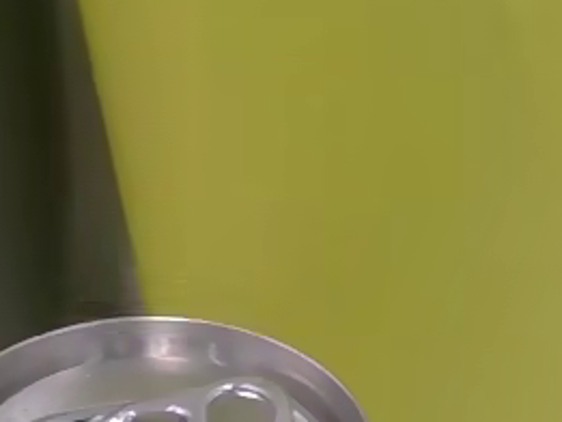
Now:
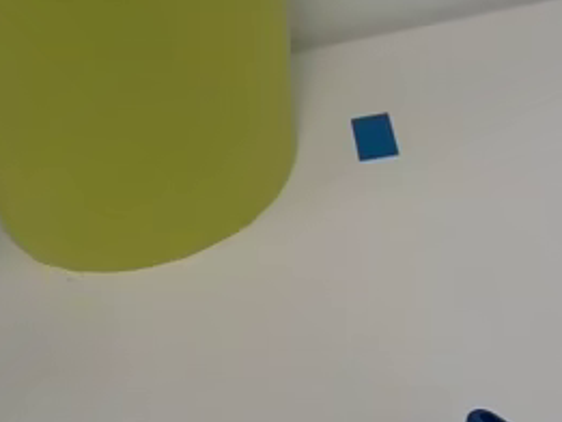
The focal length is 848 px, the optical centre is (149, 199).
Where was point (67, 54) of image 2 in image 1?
[406, 324]
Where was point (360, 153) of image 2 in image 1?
out of view
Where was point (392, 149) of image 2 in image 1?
out of view
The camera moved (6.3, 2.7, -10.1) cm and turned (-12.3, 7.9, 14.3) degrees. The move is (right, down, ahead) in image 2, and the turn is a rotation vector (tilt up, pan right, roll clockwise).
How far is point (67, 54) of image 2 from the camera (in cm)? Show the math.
Same point in image 1: (406, 324)
Lens distortion: small
Without the rotation = (406, 324) rotated by (12.3, -7.9, -14.3) degrees = (283, 91)
Parallax in x = 283 - 67 = 216 px
Pixels from centre = 283 - 149 = 134 px
Depth = (focal length * move right - pixels from centre * move ahead) / parallax = (848 * 6.3 - 134 * (-10.1)) / 216 = (5342.4 - (-1353.4)) / 216 = 6695.8 / 216 = 31.0 cm
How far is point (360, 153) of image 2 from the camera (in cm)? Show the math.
Same point in image 1: out of view, so can't triangulate
Depth by eye ≈ 40.7 cm
